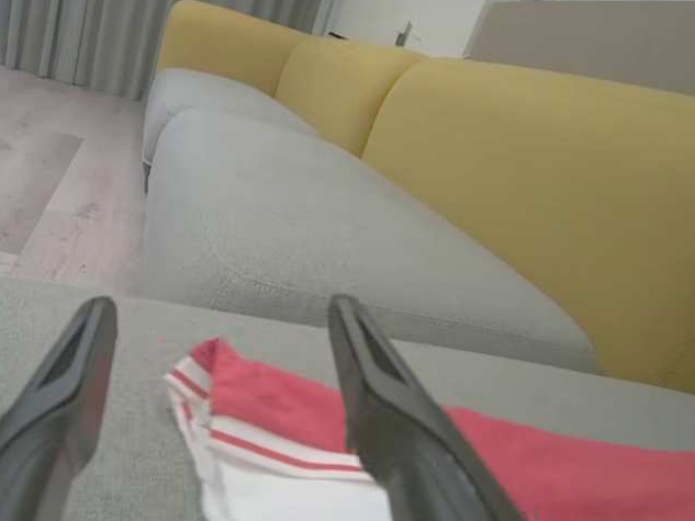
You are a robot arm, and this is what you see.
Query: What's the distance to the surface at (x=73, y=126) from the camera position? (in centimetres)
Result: 214.7
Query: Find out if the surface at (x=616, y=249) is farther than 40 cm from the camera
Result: Yes.
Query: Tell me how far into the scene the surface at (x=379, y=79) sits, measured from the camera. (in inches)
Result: 66.8
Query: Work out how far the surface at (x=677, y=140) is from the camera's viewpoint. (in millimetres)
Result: 836
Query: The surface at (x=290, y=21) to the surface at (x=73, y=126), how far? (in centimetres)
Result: 180.2
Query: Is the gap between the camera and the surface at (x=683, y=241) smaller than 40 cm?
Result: No.
